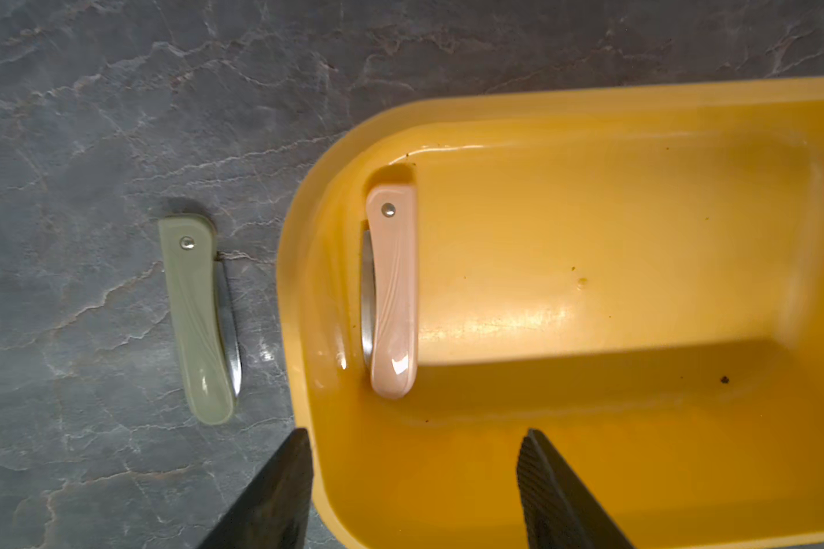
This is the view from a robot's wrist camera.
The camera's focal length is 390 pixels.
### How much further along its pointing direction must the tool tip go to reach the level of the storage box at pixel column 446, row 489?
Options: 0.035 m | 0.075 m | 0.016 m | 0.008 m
0.035 m

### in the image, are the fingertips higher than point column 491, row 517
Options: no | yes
yes

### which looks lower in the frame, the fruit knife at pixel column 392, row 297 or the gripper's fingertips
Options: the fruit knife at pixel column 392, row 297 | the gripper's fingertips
the gripper's fingertips

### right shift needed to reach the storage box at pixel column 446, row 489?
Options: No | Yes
Yes

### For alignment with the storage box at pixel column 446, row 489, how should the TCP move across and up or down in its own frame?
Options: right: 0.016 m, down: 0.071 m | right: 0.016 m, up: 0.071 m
right: 0.016 m, down: 0.071 m

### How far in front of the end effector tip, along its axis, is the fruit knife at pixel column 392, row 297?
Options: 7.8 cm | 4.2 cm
7.8 cm

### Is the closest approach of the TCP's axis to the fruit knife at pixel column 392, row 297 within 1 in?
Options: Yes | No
Yes

